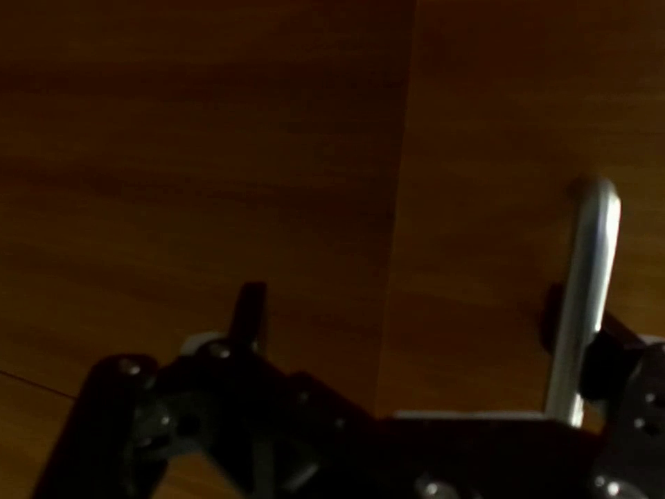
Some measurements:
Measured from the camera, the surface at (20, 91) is 49.8 cm away.
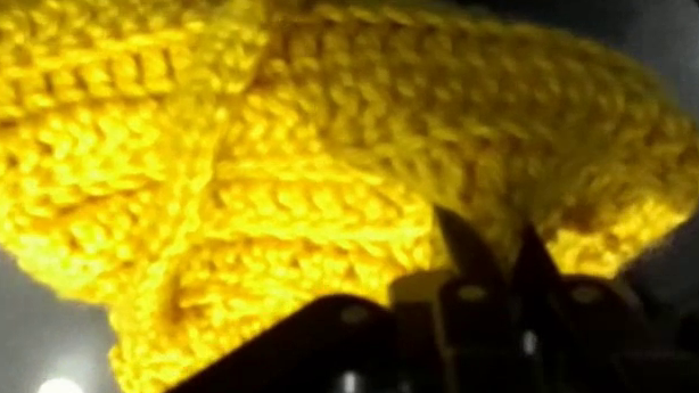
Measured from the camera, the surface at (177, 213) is 16.4 cm away.
